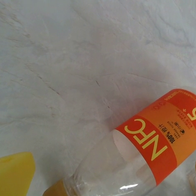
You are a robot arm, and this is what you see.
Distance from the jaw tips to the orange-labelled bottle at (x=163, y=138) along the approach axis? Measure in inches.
1.1
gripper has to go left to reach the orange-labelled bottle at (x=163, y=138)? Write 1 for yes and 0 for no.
0
